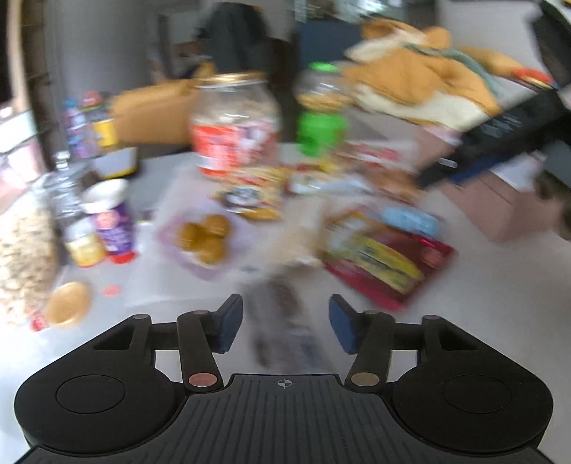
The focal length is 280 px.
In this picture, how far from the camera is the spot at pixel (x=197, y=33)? 1.066 meters
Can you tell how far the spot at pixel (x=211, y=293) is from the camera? 0.202 meters
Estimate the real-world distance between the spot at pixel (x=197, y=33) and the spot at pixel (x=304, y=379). 1.509 meters
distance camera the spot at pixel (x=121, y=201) 0.370 meters
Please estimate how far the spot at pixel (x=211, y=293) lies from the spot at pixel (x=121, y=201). 0.275 meters
